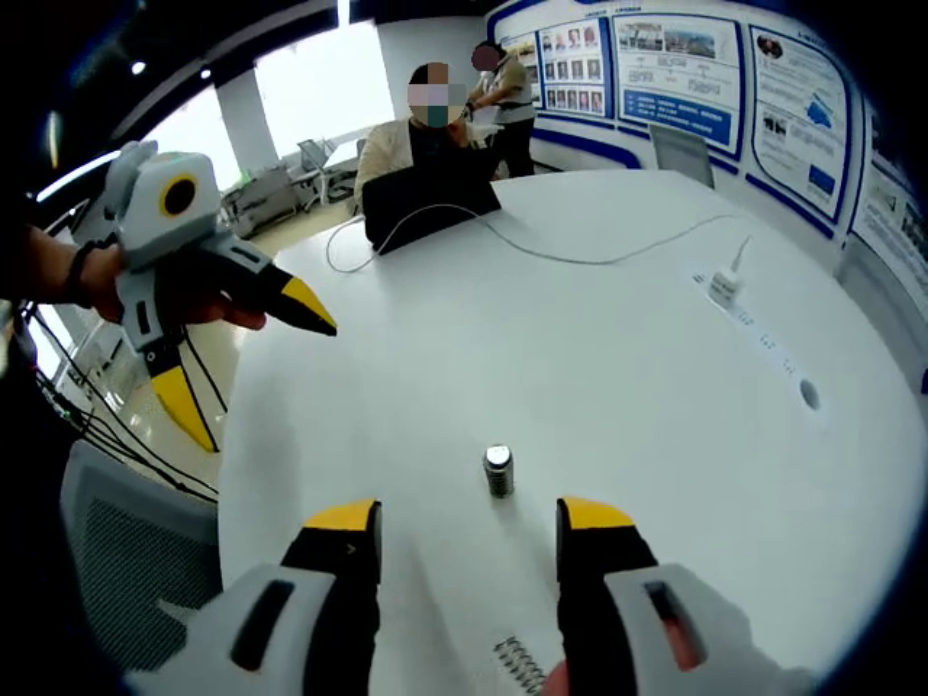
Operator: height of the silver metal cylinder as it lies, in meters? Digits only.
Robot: 0.058
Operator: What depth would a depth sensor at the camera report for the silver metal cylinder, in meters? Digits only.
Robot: 0.144
